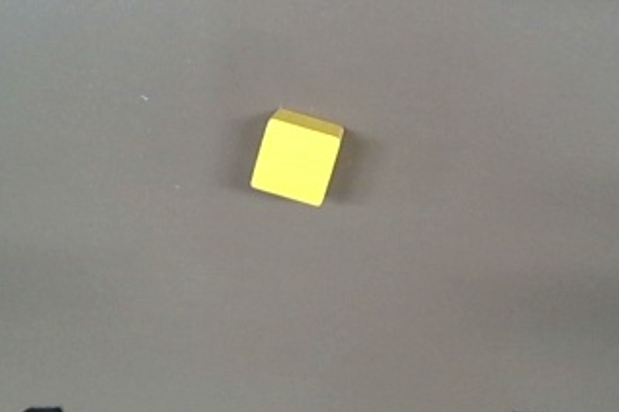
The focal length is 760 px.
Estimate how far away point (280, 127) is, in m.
0.498
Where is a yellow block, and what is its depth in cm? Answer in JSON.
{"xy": [297, 153], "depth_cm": 50.0}
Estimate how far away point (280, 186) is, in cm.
50.5
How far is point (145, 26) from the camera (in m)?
0.535
